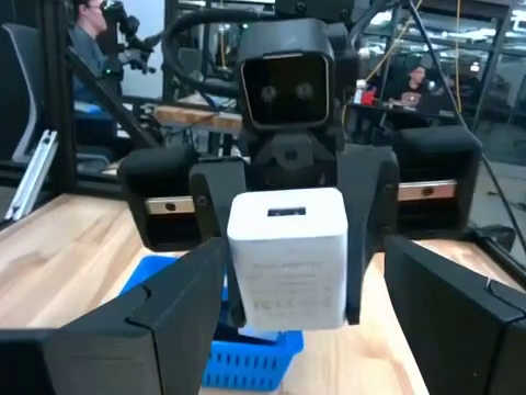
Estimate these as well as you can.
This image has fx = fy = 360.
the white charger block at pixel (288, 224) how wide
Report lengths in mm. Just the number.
35

